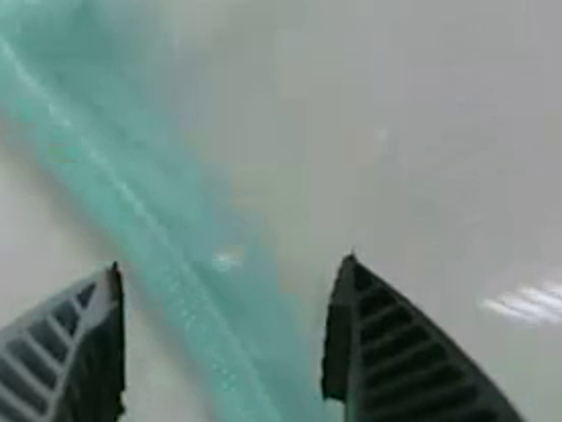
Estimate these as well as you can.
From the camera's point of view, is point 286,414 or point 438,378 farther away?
point 286,414
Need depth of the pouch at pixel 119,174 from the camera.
5 inches
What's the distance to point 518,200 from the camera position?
5 inches
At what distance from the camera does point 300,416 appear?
6 inches
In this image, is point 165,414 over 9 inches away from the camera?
no
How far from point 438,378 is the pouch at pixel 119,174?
2 inches
